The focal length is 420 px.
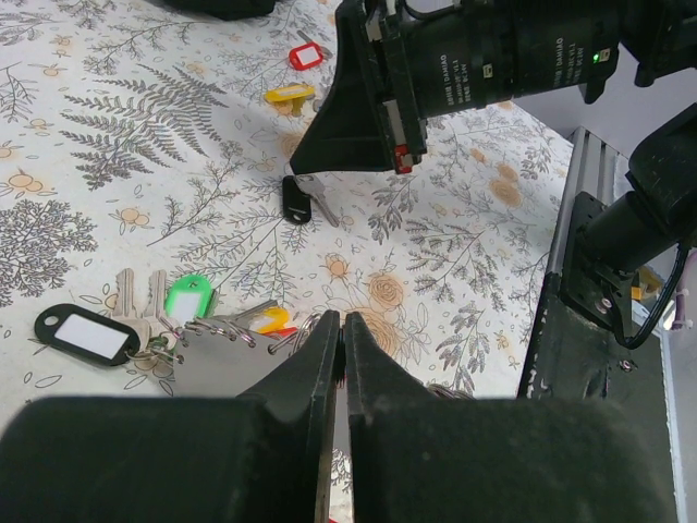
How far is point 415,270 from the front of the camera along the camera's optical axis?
32.1 centimetres

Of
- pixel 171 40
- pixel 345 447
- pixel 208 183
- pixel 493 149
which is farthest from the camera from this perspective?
pixel 493 149

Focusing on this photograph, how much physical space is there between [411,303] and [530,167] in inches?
11.88

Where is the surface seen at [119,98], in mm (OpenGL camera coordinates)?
(-169, 123, -306)

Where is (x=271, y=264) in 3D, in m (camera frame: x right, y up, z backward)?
(-0.051, 0.002, -0.272)

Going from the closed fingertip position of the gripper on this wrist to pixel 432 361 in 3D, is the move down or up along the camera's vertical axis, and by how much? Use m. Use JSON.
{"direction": "down", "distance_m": 0.043}

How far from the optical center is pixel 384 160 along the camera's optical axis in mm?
281

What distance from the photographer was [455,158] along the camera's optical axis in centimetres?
44.4

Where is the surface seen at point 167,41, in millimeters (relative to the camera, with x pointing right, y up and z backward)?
(-162, 198, -369)

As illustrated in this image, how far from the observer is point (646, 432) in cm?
30.8

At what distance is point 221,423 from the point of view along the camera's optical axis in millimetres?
33

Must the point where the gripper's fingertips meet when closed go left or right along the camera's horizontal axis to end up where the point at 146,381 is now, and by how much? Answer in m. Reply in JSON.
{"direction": "left", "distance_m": 0.095}

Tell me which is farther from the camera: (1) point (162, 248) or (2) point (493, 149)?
(2) point (493, 149)

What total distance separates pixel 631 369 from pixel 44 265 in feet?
1.352

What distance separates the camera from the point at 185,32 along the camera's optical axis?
38.9 centimetres

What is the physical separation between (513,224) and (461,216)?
0.064 m

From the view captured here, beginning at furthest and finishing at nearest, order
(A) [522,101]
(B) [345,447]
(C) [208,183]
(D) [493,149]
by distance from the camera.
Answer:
(A) [522,101]
(D) [493,149]
(C) [208,183]
(B) [345,447]

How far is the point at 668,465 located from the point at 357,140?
12.37 inches

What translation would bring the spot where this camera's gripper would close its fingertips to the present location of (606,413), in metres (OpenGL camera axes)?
(0.024, 0.007, 0.115)

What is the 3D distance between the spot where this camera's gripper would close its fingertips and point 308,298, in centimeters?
12.0

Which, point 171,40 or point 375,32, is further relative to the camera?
point 171,40

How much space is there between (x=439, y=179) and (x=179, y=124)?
0.234m

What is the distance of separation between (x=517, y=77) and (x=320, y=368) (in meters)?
0.210

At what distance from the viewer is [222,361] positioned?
0.174m

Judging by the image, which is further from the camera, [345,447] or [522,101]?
[522,101]

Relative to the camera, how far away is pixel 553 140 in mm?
578

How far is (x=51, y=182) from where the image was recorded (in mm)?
245
